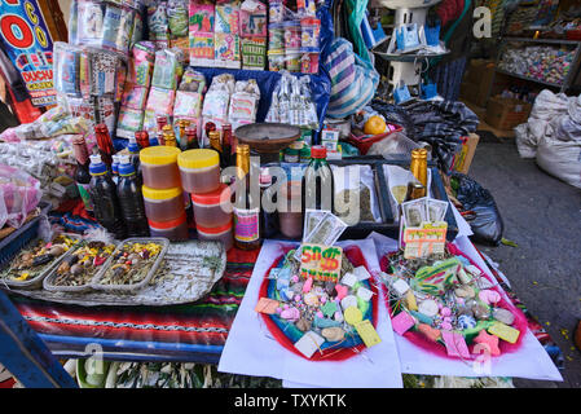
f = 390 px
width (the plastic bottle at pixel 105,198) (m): 0.07
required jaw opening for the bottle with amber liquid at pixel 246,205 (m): 0.07
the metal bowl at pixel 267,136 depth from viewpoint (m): 1.45
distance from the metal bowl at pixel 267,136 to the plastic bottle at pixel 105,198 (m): 0.61
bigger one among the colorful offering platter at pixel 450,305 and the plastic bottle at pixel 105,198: colorful offering platter
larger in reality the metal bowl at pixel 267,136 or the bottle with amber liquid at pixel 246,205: bottle with amber liquid
